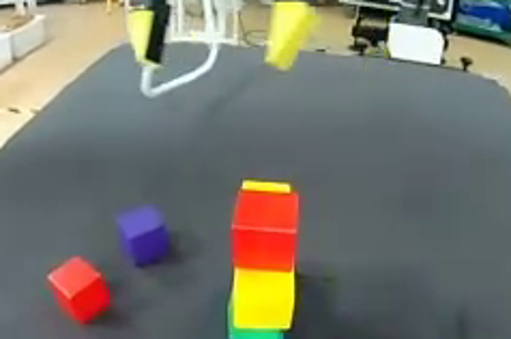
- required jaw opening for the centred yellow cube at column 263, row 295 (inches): 1.3
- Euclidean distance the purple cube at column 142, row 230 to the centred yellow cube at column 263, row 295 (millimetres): 144
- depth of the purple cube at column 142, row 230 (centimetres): 33.5
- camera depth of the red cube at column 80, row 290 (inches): 11.3
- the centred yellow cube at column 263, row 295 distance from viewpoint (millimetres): 228
